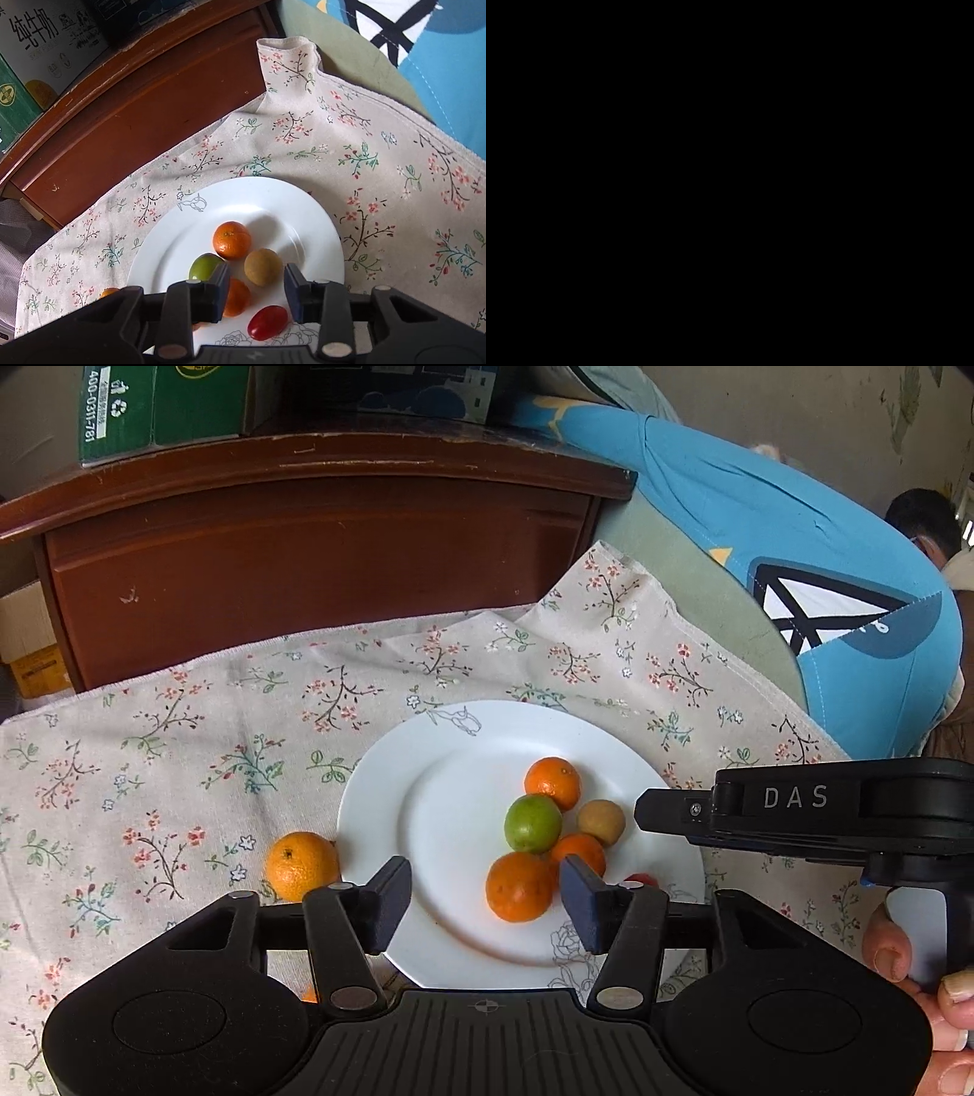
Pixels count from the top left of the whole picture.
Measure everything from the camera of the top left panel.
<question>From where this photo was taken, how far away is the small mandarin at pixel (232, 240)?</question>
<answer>That's 223mm.</answer>
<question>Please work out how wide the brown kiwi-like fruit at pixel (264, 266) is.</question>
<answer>Roughly 29mm.</answer>
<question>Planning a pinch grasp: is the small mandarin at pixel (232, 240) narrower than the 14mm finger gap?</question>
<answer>no</answer>
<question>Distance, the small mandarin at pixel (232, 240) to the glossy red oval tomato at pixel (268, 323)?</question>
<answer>It comes to 74mm.</answer>
